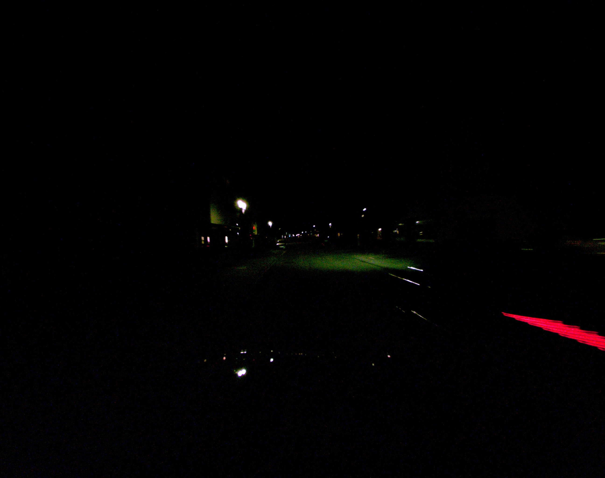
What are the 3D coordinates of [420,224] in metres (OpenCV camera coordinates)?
(11.88, -1.70, 21.59)

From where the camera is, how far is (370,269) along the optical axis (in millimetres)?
10675

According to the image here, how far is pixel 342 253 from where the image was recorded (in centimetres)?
2129

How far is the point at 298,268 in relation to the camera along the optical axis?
1206cm

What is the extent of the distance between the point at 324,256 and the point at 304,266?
616 cm

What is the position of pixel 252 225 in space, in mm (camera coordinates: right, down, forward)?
(-8079, -2499, 33671)

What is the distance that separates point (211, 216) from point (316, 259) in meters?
9.31

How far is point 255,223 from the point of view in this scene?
120 feet

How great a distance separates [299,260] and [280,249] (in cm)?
1707

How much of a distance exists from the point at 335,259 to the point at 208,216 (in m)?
10.9

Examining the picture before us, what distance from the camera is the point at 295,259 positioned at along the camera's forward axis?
16223mm

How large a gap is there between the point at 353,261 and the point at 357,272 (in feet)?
15.6

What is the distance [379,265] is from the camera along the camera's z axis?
11.9 m

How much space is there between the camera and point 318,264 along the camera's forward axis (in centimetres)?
1345

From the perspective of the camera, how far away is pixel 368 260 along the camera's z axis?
14226mm

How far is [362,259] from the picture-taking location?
50.0 ft

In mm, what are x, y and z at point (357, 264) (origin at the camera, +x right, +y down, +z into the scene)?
(3298, 1392, 12960)
